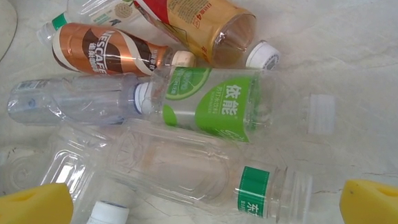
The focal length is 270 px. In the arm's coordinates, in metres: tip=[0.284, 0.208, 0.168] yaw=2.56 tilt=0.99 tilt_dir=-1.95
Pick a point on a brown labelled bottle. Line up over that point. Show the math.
Brown labelled bottle: at (111, 51)
Where the gripper would land: (258, 221)
Error right in the picture ≈ -0.132 m
Error up in the picture ≈ 0.164 m
Picture right, in the arm's axes = (cos(yaw), sin(yaw)) = (cos(2.56), sin(2.56)) = (-0.836, 0.549)
Picture up, in the arm's axes = (-sin(yaw), cos(yaw)) = (-0.549, -0.836)
Move = error right × picture right + error up × picture up = -0.132 × (-0.836, 0.549) + 0.164 × (-0.549, -0.836) = (0.020, -0.210) m
Goal = tip + move = (0.284, 0.208) + (0.020, -0.210) = (0.304, -0.002) m
Length of the move = √(0.020² + (-0.210)²) = 0.211 m
Lined up to begin with (within 0.02 m)? 0.211 ≥ 0.02, so no
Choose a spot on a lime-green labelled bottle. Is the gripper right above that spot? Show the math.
Lime-green labelled bottle: at (214, 102)
Where the gripper would land: (258, 221)
Error right in the picture ≈ -0.019 m
Error up in the picture ≈ 0.084 m
Picture right, in the arm's axes = (cos(yaw), sin(yaw)) = (cos(2.56), sin(2.56)) = (-0.836, 0.549)
Picture up, in the arm's axes = (-sin(yaw), cos(yaw)) = (-0.549, -0.836)
Move = error right × picture right + error up × picture up = -0.019 × (-0.836, 0.549) + 0.084 × (-0.549, -0.836) = (-0.030, -0.081) m
Goal = tip + move = (0.284, 0.208) + (-0.030, -0.081) = (0.254, 0.127) m
Length of the move = √((-0.030)² + (-0.081)²) = 0.086 m
Lined up (within 0.02 m)? 0.086 ≥ 0.02, so no
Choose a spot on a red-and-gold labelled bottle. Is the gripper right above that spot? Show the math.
Red-and-gold labelled bottle: at (190, 3)
Where the gripper would land: (258, 221)
Error right in the picture ≈ -0.037 m
Error up in the picture ≈ 0.191 m
Picture right, in the arm's axes = (cos(yaw), sin(yaw)) = (cos(2.56), sin(2.56)) = (-0.836, 0.549)
Picture up, in the arm's axes = (-sin(yaw), cos(yaw)) = (-0.549, -0.836)
Move = error right × picture right + error up × picture up = -0.037 × (-0.836, 0.549) + 0.191 × (-0.549, -0.836) = (-0.074, -0.180) m
Goal = tip + move = (0.284, 0.208) + (-0.074, -0.180) = (0.210, 0.028) m
Length of the move = √((-0.074)² + (-0.180)²) = 0.195 m
Lined up (within 0.02 m)? 0.195 ≥ 0.02, so no
